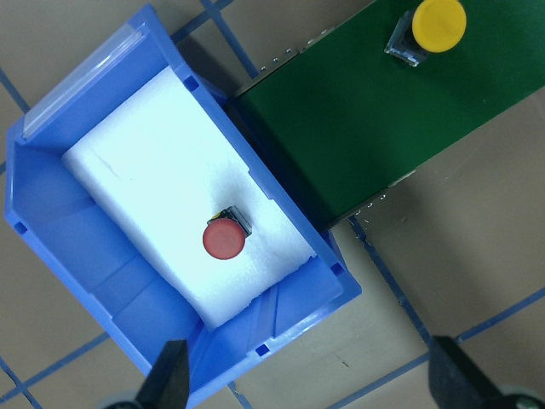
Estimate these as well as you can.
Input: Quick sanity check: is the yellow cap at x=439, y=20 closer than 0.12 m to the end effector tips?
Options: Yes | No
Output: No
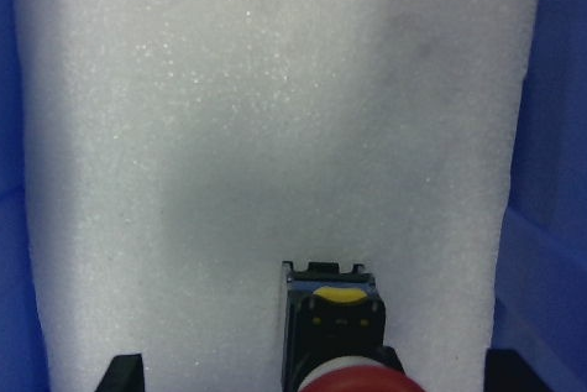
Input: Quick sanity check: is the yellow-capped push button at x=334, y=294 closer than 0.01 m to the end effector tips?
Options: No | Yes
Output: No
